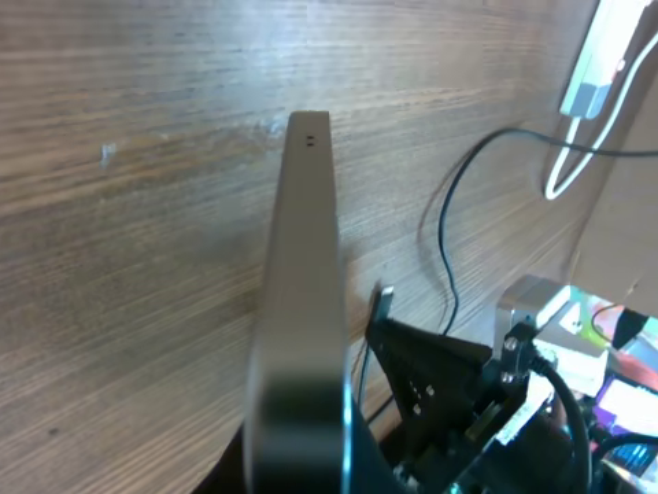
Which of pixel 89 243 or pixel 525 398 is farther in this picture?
pixel 525 398

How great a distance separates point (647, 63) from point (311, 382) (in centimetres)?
74.2

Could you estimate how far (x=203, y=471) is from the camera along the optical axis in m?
0.240

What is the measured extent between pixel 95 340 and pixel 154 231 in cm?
4.4

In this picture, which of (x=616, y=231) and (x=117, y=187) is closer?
(x=117, y=187)

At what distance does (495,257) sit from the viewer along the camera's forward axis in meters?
0.479

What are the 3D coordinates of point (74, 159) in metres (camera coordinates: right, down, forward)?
(-0.073, -0.025, 0.123)

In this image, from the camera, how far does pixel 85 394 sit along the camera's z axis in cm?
15.9

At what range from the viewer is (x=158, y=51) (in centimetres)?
12.8

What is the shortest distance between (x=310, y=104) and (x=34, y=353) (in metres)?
0.135

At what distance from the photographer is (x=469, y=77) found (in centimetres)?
27.2

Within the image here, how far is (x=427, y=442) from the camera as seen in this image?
0.252 meters

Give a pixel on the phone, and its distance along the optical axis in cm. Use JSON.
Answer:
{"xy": [639, 406], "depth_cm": 208.5}

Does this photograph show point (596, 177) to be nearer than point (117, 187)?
No

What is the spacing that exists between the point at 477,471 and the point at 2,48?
283 mm

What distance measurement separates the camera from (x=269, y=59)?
0.158 meters

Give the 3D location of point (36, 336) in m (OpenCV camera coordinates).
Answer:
(-0.093, 0.029, 0.136)

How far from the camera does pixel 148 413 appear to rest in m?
0.188
